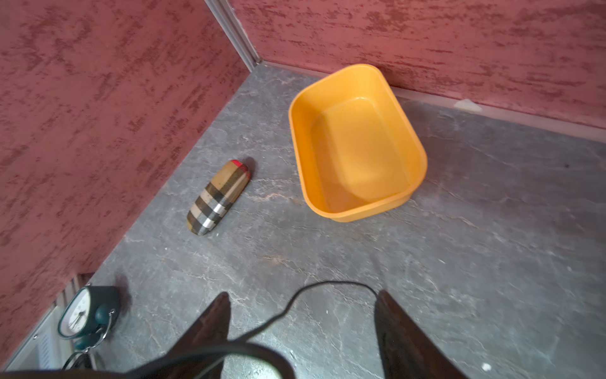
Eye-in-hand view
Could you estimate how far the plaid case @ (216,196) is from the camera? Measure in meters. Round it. 0.42 m
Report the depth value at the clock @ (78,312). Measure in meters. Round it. 0.41 m
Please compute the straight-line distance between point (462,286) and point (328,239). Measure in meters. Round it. 0.17 m
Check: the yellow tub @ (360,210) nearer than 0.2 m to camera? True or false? false
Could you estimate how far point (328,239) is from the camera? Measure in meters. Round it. 0.33 m
